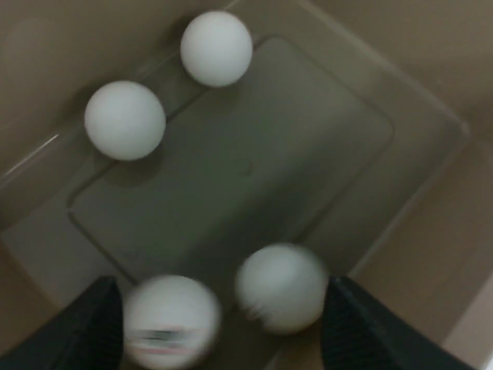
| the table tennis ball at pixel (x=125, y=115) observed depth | 9.0 inches |
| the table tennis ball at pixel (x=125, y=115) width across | 1.6 inches |
